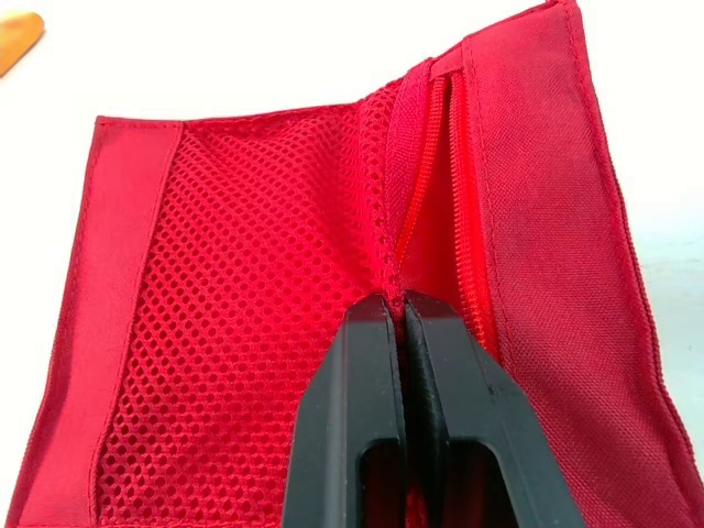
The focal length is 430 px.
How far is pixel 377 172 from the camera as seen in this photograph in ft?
0.376

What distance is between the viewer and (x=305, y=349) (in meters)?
0.107

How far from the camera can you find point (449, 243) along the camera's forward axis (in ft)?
0.354

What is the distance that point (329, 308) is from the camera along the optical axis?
10.9 cm

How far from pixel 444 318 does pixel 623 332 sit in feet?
0.151

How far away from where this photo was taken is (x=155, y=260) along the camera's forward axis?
0.136 meters

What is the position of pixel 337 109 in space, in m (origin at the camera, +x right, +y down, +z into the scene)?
(-0.005, -0.052, 0.144)

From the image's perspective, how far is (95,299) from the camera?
143 mm

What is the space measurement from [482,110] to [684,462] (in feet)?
0.295

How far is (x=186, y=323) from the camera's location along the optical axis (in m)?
0.121

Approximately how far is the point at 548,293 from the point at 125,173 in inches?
5.89

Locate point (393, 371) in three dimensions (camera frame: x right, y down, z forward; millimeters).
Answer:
(6, 17, 67)

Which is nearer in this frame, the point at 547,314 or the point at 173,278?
the point at 547,314

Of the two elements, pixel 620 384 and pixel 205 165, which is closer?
pixel 620 384

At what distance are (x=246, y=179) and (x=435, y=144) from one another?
6.1 centimetres

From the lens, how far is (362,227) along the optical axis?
11.2 cm

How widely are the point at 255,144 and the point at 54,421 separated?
0.108 metres

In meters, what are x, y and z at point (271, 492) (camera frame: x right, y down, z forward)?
(-0.019, 0.052, 0.098)

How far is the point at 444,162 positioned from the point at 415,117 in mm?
17

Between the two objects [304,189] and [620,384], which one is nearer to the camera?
[620,384]

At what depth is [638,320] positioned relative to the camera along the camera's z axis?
0.092 meters
